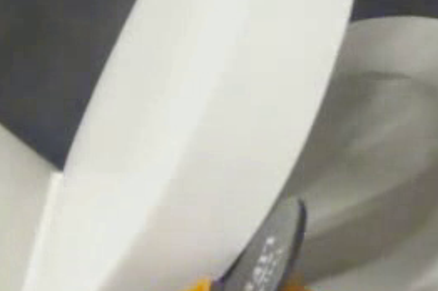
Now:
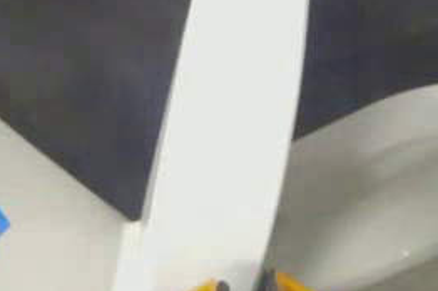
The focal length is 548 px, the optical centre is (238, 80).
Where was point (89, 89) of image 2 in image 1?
[25, 37]
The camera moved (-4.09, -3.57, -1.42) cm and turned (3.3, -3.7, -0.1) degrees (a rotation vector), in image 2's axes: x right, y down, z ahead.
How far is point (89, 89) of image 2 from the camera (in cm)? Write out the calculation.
In image 1: (25, 37)
Lens distortion: too large to triangulate
Estimated depth ≈ 79.2 cm
